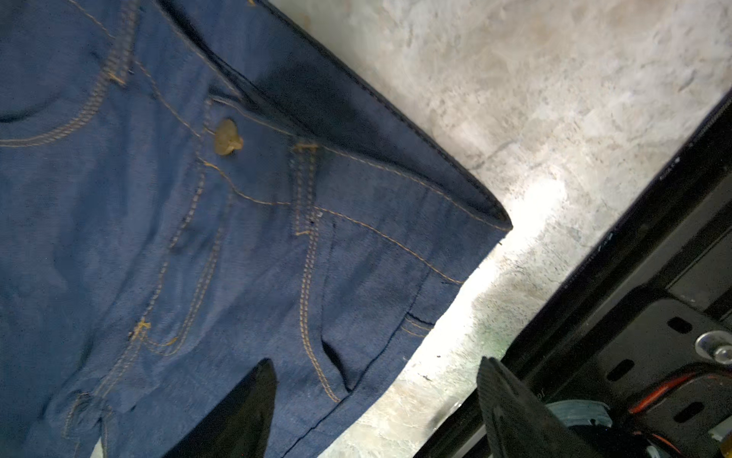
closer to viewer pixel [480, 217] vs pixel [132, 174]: pixel [480, 217]
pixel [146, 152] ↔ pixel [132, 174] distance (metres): 0.023
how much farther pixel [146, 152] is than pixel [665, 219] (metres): 0.055
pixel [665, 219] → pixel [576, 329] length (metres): 0.068
